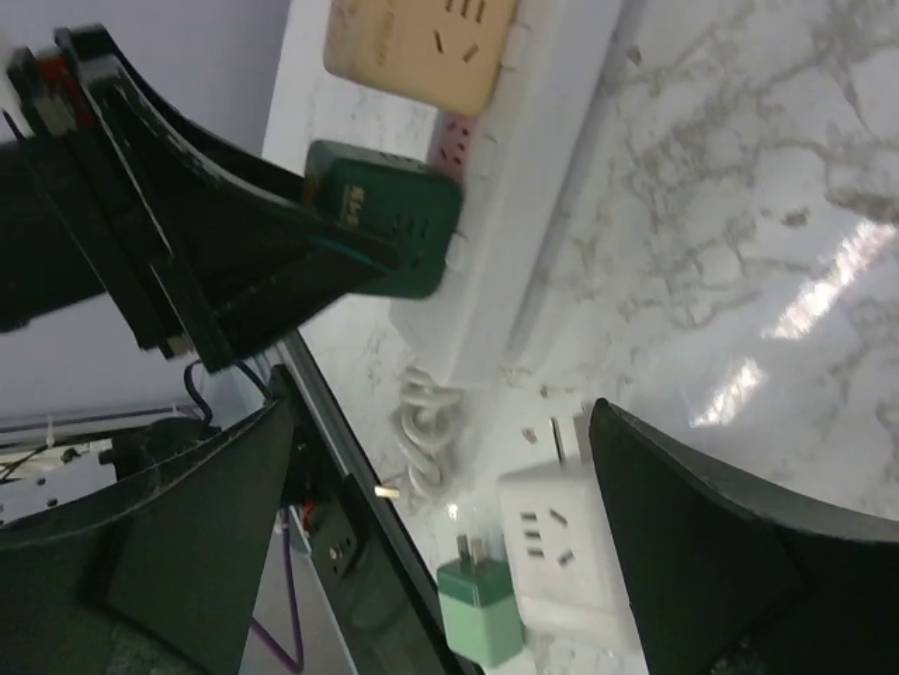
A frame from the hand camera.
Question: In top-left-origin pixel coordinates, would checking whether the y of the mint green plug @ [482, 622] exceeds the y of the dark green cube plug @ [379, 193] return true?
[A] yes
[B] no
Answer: A

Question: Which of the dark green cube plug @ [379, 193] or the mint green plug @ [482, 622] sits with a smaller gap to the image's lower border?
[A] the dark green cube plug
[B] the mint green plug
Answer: B

